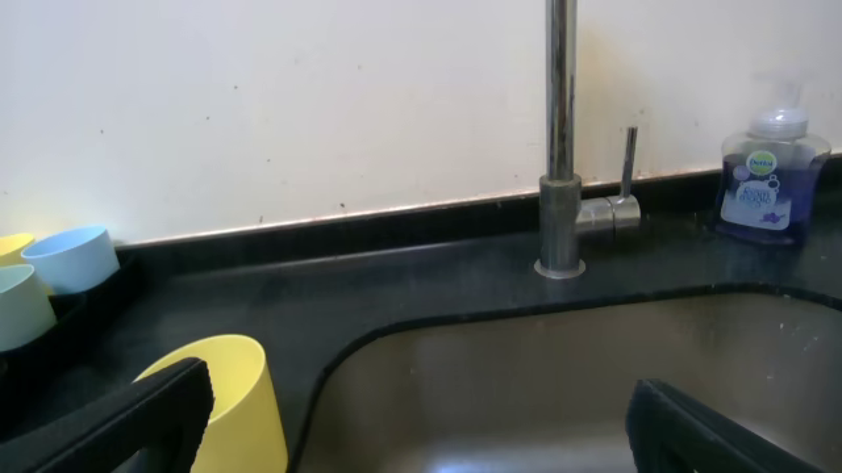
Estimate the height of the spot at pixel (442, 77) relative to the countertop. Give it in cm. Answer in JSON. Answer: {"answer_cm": 19}
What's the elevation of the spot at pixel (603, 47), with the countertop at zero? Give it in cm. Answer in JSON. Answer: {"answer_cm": 19}
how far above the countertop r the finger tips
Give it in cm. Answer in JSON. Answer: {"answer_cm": 17}
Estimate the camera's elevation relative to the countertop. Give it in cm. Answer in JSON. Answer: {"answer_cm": 24}
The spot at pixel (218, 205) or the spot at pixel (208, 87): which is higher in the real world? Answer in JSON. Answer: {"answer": "spot at pixel (208, 87)"}
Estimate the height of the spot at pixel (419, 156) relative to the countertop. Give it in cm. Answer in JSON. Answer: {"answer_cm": 11}
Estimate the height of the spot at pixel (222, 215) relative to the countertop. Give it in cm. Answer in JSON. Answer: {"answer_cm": 7}
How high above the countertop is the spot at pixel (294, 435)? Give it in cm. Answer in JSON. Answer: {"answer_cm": 0}
